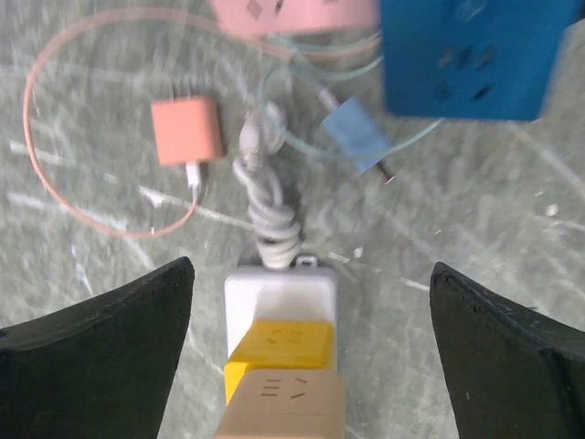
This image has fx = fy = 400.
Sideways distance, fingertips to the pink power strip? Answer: Left 1.3 inches
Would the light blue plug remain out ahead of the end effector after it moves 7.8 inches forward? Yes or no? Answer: No
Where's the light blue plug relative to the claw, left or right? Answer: Right
